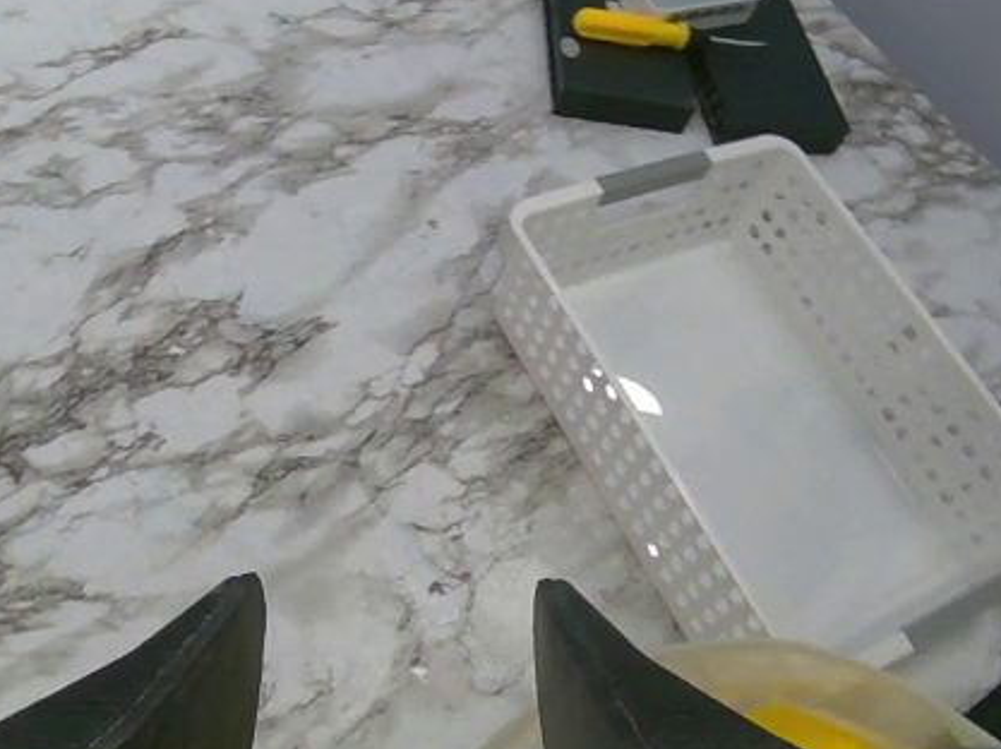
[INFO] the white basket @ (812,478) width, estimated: 22 centimeters
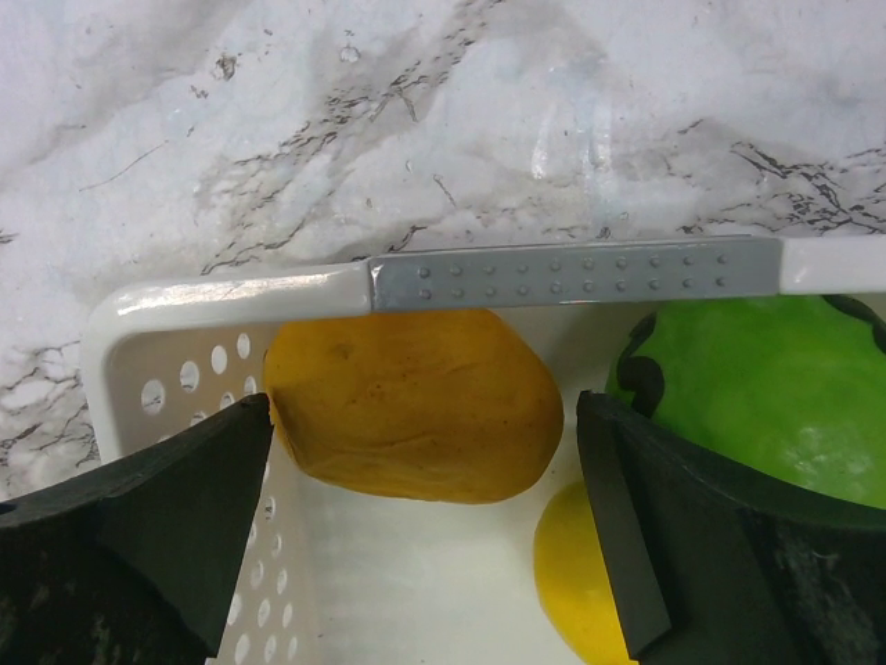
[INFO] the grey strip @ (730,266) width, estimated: 1 centimeter
